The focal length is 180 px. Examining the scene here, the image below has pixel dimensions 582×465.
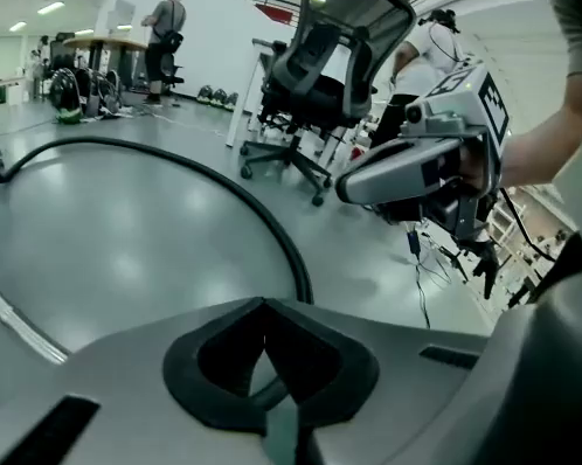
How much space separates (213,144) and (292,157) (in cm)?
62.0

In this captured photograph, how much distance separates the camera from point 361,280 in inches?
25.29

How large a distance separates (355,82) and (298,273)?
0.852m

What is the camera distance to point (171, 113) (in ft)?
4.861

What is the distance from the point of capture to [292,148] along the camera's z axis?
1014 mm

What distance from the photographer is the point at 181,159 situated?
69.8cm

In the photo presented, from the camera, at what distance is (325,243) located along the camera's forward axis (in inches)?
28.48

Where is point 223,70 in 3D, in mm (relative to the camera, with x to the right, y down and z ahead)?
(-1397, -3661, 2838)

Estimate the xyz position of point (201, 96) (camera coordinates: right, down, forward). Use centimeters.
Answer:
(-194.7, -309.4, 298.3)

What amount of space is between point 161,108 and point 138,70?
91.85 inches

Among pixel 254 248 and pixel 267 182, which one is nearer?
pixel 254 248

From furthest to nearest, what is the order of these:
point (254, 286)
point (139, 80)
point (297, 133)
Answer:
point (139, 80)
point (297, 133)
point (254, 286)

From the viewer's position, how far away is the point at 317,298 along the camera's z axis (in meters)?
0.499

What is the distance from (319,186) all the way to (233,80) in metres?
4.083

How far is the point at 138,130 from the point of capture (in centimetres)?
85.1

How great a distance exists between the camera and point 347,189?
143mm

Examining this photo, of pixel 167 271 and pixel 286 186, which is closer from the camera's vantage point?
pixel 167 271

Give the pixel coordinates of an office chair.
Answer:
(338, 57)
